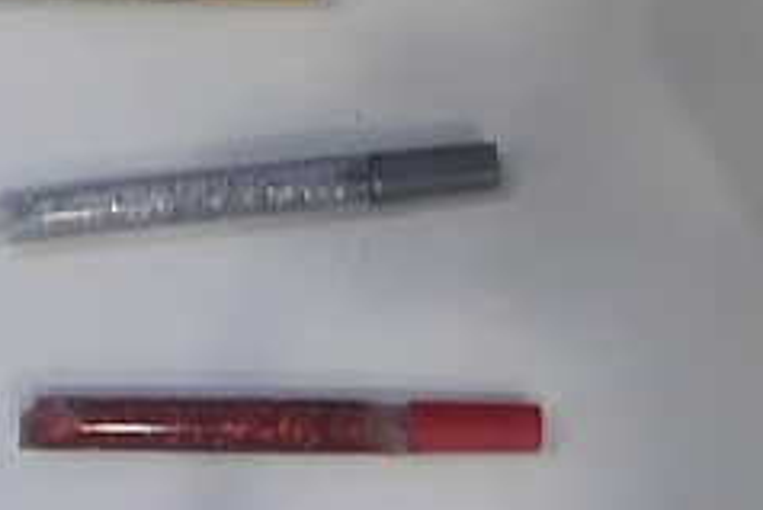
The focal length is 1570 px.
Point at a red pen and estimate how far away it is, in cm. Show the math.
Position in the image: (280, 428)
Edges: (20, 419), (546, 427)
Size in pixels = √((546 - 20)² + (427 - 419)²) = 526 px
Real size ≈ 13.2 cm
Distance from the camera = focal length · real size / size in pixels = 1570 · 13.2 / 526 = 39.4 cm
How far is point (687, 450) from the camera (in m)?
0.39
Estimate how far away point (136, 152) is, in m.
0.41
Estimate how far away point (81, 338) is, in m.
0.41
